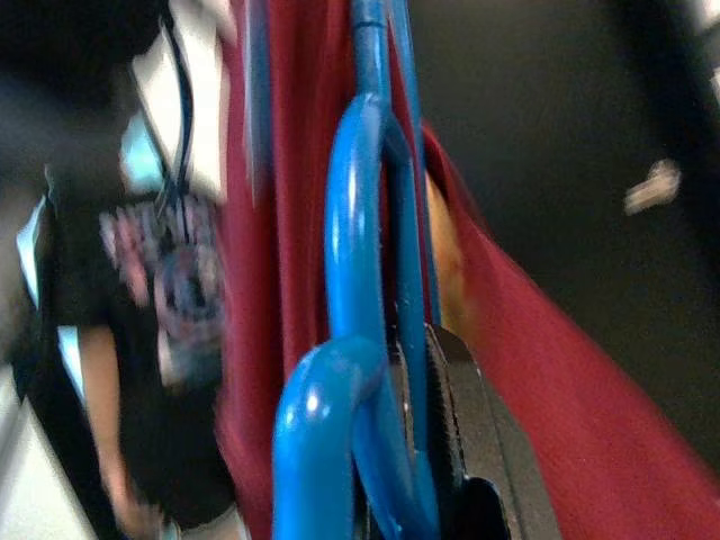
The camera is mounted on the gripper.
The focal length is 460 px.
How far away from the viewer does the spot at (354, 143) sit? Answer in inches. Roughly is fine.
The camera is 3 in from the spot at (354, 143).
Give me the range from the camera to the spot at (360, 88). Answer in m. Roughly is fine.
The depth is 0.08 m.
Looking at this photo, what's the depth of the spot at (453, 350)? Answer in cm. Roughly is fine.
The spot at (453, 350) sits about 8 cm away.
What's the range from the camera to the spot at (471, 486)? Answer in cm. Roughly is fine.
Depth: 7 cm.
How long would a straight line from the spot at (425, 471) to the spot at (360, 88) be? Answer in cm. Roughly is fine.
That's roughly 7 cm.
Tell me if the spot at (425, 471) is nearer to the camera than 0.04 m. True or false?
false
